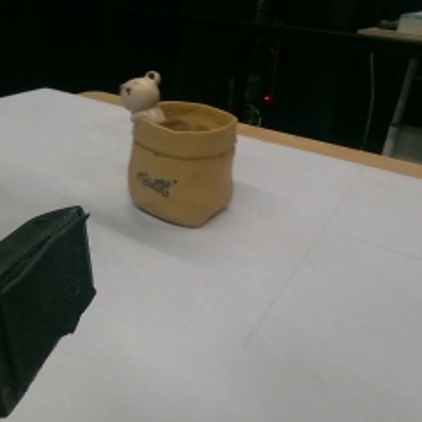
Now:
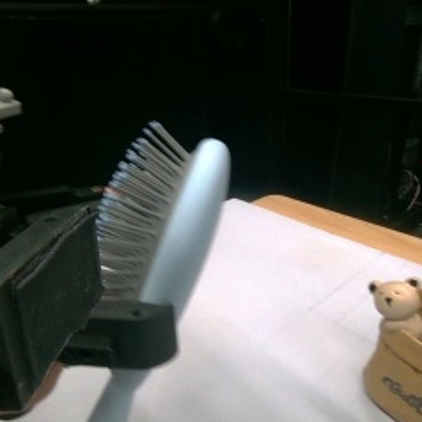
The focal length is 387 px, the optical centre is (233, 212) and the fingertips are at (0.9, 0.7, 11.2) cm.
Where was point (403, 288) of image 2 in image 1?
[141, 80]
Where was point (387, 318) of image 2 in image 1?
[132, 112]
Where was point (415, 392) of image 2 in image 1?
[158, 176]
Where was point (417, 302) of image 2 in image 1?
[155, 93]
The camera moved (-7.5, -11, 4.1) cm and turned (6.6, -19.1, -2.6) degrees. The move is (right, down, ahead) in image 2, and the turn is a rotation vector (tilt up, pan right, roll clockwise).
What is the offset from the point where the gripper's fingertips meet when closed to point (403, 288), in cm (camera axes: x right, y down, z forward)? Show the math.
Match in image 1: (141, 80)
Lens distortion: small
Without the rotation = (141, 80) rotated by (-6.6, 19.1, 2.6) degrees = (277, 130)
Shift in y = 130 - 288 = -158 px
Pixels from centre = 130 - 212 = -82 px
Depth = (focal length * move down - pixels from centre * move ahead) / shift = (387 * (-11) - (-82) * 4.1) / (-158) = (-4257 - (-336.2)) / (-158) = -3920.8 / (-158) = 24.8 cm
Right of the camera = (x - centre x) * depth / focal length = (403 - 233) * 24.8 / 387 = 10.9 cm
Down from the camera = (y - centre y) * depth / focal length = (288 - 212) * 24.8 / 387 = 4.9 cm
From the fingertips = (right, down, depth) - fingertips = (10.9, 4.9, 24.8) - (0.9, 0.7, 11.2) = (10.0, 4.2, 13.6) cm
Would the fingertips close on that exact spot? no
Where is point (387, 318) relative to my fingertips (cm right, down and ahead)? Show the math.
Match in image 1: (132, 112)
Lens distortion: small
Without the rotation = (132, 112) rotated by (-6.6, 19.1, 2.6) degrees = (268, 159)
Shift in y = 159 - 318 = -159 px
Pixels from centre = 159 - 212 = -53 px
Depth = (focal length * move down - pixels from centre * move ahead) / shift = (387 * (-11) - (-53) * 4.1) / (-159) = (-4257 - (-217.3)) / (-159) = -4039.7 / (-159) = 25.4 cm
Right of the camera = (x - centre x) * depth / focal length = (387 - 233) * 25.4 / 387 = 10.1 cm
Down from the camera = (y - centre y) * depth / focal length = (318 - 212) * 25.4 / 387 = 7.0 cm
From the fingertips = (right, down, depth) - fingertips = (10.1, 7.0, 25.4) - (0.9, 0.7, 11.2) = (9.2, 6.3, 14.2) cm
Would the fingertips close on that exact spot? no
